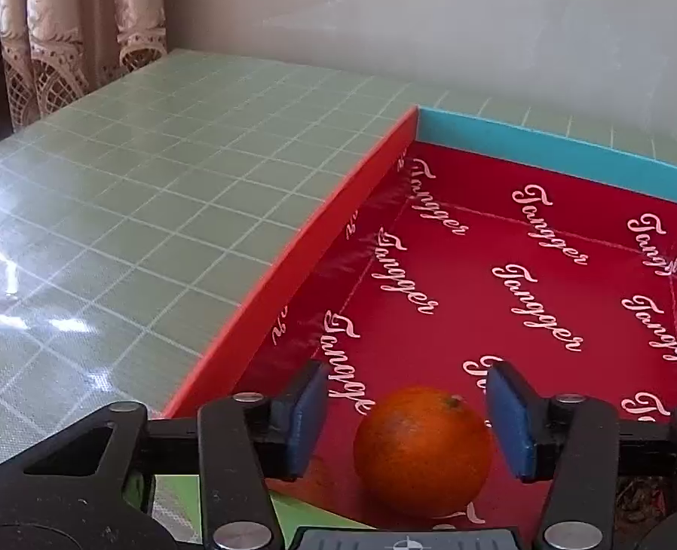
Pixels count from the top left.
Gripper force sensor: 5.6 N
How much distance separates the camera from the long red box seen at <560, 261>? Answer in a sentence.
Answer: It's 28.0 cm away.
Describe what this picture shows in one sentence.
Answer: A gripper with two blue-padded fingers is positioned around an orange fruit in a red box printed with white lettering, on a table with a green checked covering.
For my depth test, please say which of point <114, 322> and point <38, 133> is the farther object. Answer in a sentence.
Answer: It's point <38, 133>.
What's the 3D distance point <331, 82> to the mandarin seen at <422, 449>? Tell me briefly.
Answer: roughly 41.3 cm
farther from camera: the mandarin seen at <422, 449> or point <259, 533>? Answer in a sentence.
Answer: The mandarin seen at <422, 449> is deeper.
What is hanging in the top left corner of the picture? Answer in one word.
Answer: Curtain
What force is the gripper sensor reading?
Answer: The gripper force sensor reads 5.6 N.
